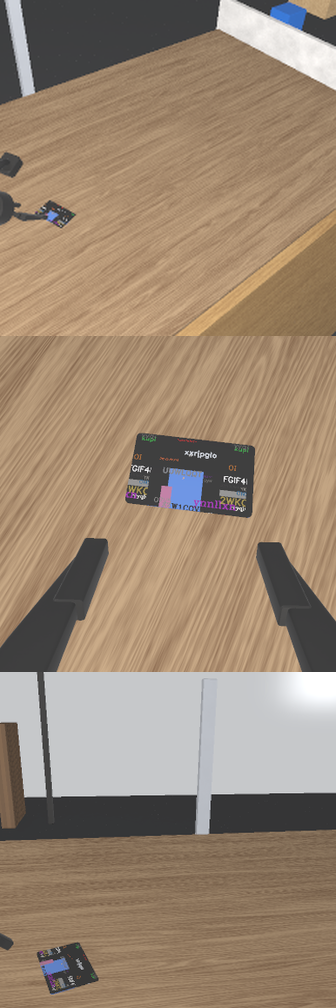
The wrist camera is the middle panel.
- Let me know the depth of the card at pixel (192, 475).
- 0.228 m.
- What is the distance between the camera and pixel (165, 447)?
- 0.235 m.
- In this picture, how far from the camera is pixel (156, 646)?
- 0.198 m.
- Let me know the depth of pixel (66, 357).
- 0.260 m.
